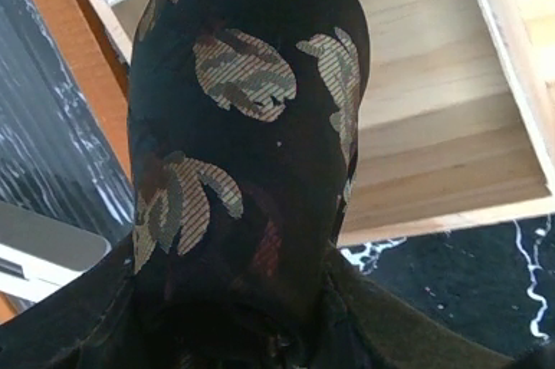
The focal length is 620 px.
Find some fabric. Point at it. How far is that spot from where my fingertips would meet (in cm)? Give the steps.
Where the fingertips would meet: at (231, 230), depth ≈ 14.9 cm
Fabric: at (250, 35), depth ≈ 11.7 cm
Ahead = object depth - fingertip depth = 11.7 - 14.9 = -3.2 cm
Right of the fingertips ≈ 0.4 cm
Down from the fingertips ≈ -4.1 cm
Straight-line distance = √(ahead² + right² + down²) = √((-3.2)² + 0.4² + (-4.1)²) = 5.2 cm
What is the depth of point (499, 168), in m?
0.208
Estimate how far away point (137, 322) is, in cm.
8.5
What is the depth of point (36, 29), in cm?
27.9
